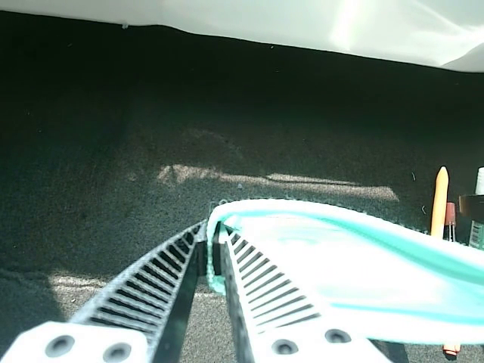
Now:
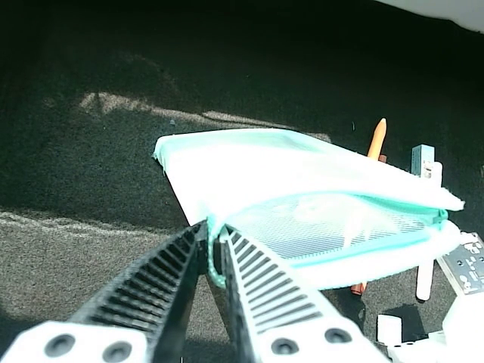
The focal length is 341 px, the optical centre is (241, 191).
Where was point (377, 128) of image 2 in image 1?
[439, 178]
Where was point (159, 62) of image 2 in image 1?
[225, 135]
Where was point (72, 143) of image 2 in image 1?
[152, 211]
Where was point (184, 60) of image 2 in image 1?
[246, 131]
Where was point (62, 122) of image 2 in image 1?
[143, 194]
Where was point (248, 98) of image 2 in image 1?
[307, 159]
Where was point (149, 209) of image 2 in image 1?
hidden
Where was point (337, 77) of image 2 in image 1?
[390, 133]
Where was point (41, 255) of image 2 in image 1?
hidden
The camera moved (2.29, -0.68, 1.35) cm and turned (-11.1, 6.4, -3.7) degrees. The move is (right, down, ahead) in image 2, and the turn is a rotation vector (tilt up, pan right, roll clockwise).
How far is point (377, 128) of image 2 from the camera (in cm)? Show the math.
In image 1: (439, 178)
Lens distortion: small
Without the rotation = (439, 178) rotated by (11.1, -6.4, 3.7) degrees = (397, 124)
Parallax in x = 397 - 377 = 20 px
Pixels from centre = 397 - 241 = 156 px
Depth = (focal length × move right - pixels from centre × move ahead) / parallax = (341 × 2.29 - 156 × 1.35) / 20 = (780.89 - 210.6) / 20 = 570.29 / 20 = 28.5 cm
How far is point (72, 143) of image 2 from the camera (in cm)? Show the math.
In image 1: (152, 211)
Lens distortion: small
Without the rotation = (152, 211) rotated by (11.1, -6.4, 3.7) degrees = (110, 137)
Parallax in x = 110 - 72 = 38 px
Pixels from centre = 110 - 241 = -131 px
Depth = (focal length × move right - pixels from centre × move ahead) / parallax = (341 × 2.29 - (-131) × 1.35) / 38 = (780.89 - (-176.85)) / 38 = 957.74 / 38 = 25.2 cm
